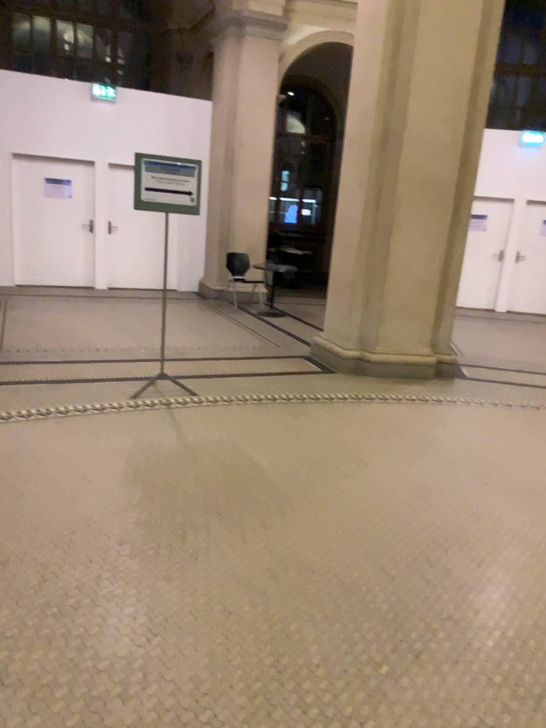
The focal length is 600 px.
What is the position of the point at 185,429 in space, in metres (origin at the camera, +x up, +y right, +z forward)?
(-0.51, -0.60, 4.14)

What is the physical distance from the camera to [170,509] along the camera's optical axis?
3027mm

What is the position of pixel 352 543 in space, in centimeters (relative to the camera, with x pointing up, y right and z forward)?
(-89, 38, 284)

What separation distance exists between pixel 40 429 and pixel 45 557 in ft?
5.01

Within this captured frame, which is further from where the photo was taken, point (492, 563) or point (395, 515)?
point (395, 515)

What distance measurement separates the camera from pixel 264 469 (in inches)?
140

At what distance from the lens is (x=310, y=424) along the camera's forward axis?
4.44m

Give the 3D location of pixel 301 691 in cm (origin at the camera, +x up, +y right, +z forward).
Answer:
(-109, 10, 195)

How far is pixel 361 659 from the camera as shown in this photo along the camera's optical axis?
6.90 feet

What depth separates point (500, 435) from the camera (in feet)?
14.8

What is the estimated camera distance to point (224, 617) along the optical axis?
7.43ft

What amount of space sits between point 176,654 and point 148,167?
135 inches

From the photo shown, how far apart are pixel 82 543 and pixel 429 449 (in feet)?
7.85

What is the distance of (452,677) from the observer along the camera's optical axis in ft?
6.75

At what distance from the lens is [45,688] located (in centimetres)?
187

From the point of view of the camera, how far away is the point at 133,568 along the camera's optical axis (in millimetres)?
2527

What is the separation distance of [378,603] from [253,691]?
0.69m

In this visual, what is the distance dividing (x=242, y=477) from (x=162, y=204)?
2.20m

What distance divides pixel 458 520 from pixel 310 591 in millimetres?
1070
